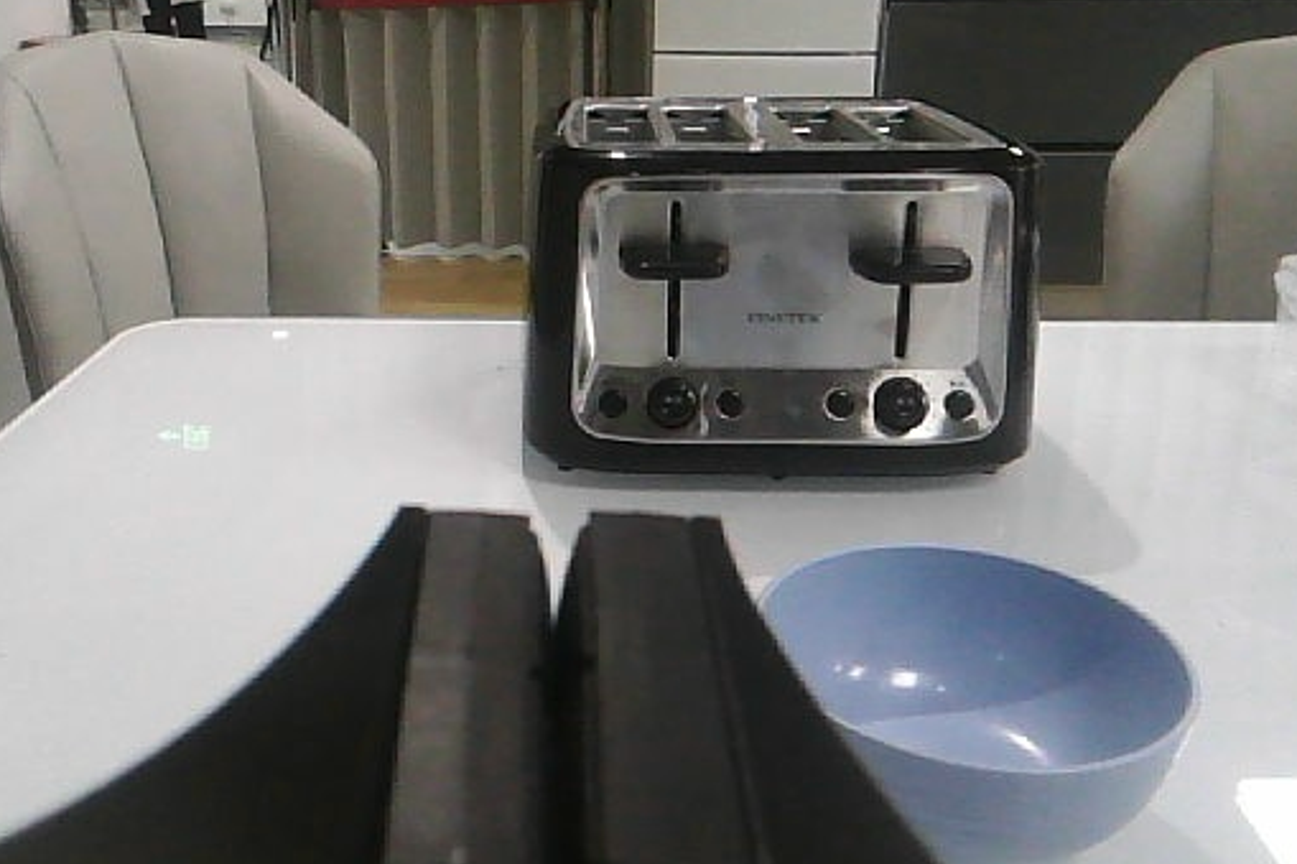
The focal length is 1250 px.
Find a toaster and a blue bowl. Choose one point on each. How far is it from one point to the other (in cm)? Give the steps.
Toaster: pixel (781, 286), depth ≈ 62.0 cm
Blue bowl: pixel (1007, 699), depth ≈ 44.8 cm
Difference across the image ≈ 15.9 cm
Depth difference = 62.0 - 44.8 = 17.2 cm
Distance = sqrt(difference across the image^2 + depth difference^2) = sqrt(15.9^2 + 17.2^2) = 23.4 cm
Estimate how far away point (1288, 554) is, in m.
0.579
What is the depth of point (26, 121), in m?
1.443
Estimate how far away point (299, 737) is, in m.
0.079
